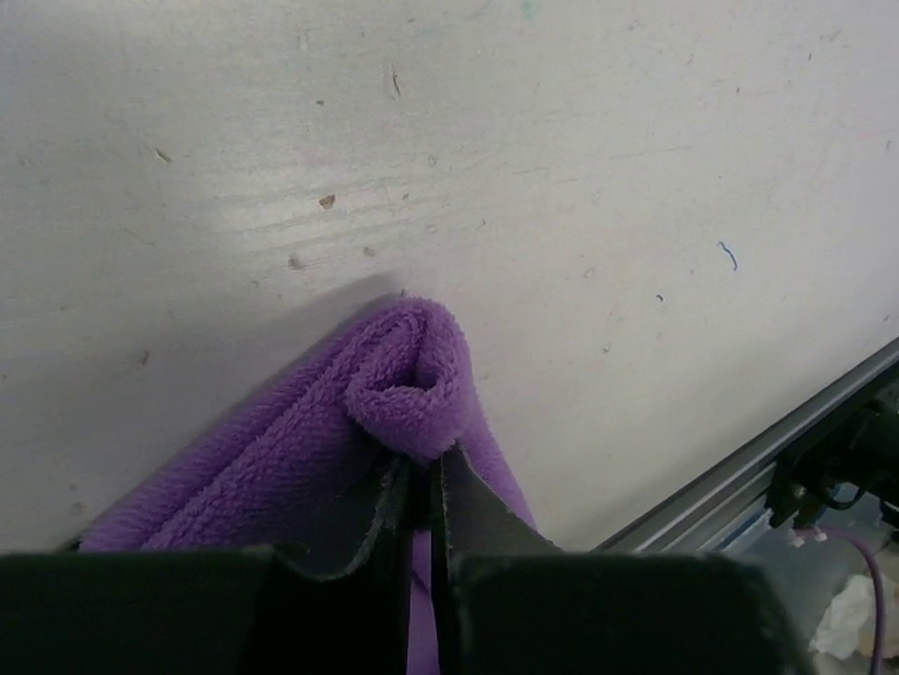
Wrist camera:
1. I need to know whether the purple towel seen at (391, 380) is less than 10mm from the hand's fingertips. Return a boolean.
false
